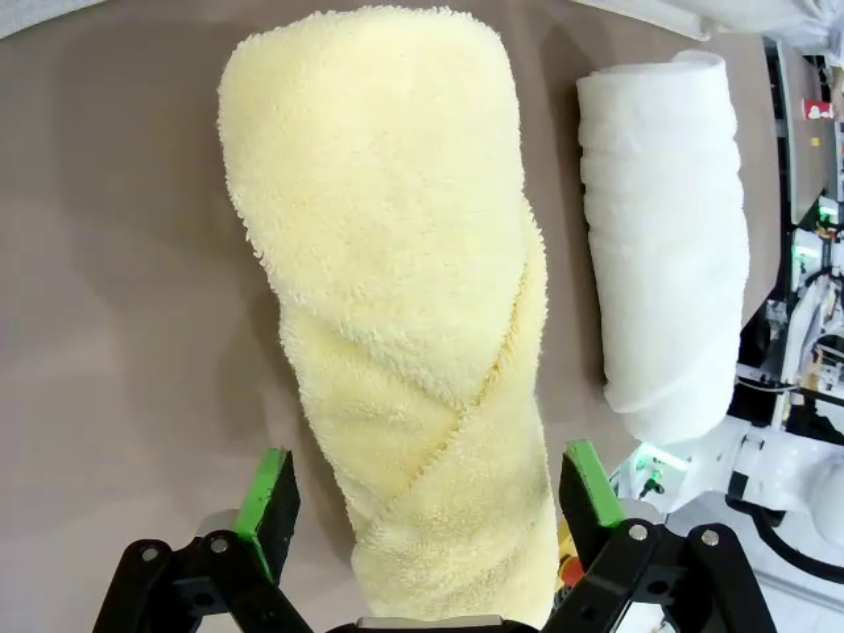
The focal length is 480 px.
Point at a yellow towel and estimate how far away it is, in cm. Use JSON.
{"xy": [397, 303], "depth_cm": 11.0}
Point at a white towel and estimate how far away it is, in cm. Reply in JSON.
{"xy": [666, 238], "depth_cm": 20.3}
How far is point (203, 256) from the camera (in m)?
0.141
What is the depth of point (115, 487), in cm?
13.3
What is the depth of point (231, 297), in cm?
14.9
